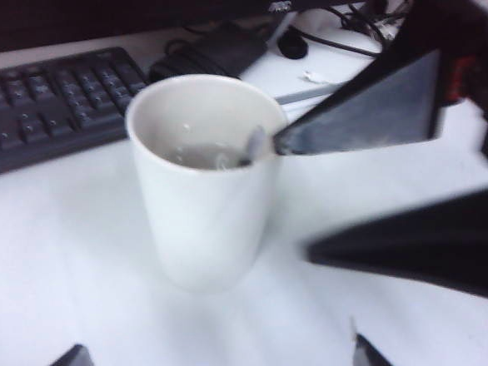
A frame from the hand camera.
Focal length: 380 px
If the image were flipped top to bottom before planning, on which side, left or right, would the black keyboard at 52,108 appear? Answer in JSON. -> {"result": "left"}
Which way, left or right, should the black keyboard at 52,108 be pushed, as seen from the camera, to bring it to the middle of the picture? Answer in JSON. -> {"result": "right"}
